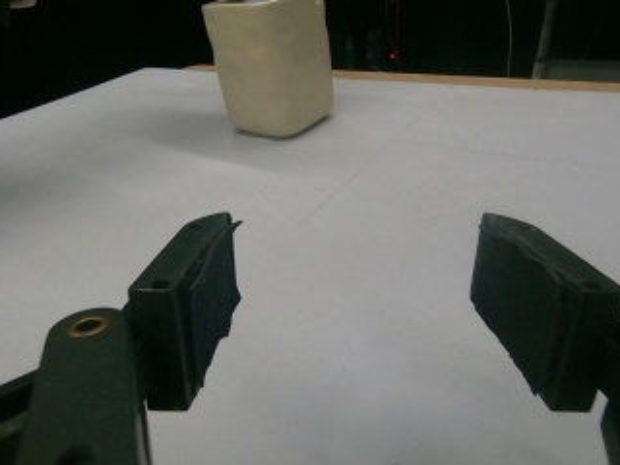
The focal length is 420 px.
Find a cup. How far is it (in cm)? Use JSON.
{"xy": [272, 66], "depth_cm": 32.4}
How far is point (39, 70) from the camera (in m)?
1.04
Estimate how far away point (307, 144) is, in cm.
35.1
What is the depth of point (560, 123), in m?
0.33
